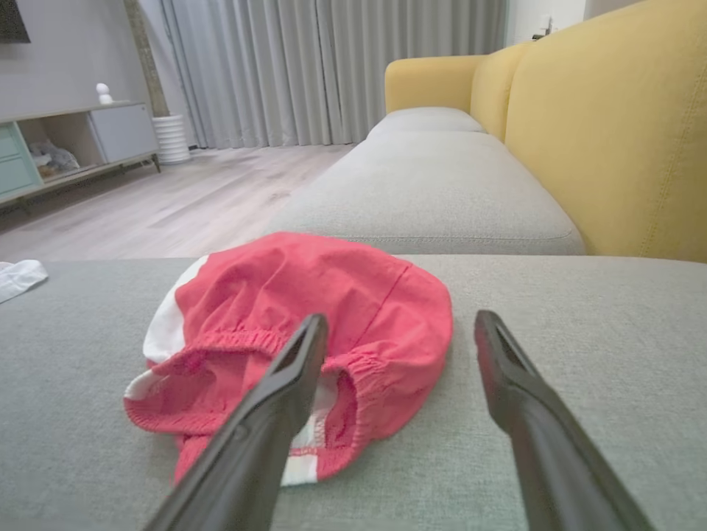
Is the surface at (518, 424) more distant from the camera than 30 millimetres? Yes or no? Yes
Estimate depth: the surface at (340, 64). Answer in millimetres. 3391 millimetres
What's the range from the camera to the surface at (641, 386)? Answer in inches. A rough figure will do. 8 inches
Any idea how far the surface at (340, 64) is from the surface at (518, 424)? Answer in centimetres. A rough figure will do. 379 centimetres
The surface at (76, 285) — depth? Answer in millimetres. 410 millimetres
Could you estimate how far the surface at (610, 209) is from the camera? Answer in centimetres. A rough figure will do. 55 centimetres
